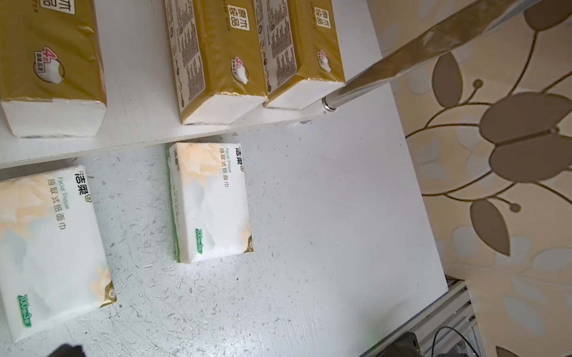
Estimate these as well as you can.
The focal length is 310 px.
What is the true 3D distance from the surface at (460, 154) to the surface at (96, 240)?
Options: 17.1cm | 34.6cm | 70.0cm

70.0cm

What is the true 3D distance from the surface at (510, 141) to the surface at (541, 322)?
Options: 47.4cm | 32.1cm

32.1cm

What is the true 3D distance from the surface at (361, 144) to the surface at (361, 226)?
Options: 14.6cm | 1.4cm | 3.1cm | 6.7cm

14.6cm

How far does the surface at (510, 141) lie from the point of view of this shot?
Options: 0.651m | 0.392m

0.651m

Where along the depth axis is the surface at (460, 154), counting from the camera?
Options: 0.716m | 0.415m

0.716m

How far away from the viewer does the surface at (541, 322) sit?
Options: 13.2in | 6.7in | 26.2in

26.2in

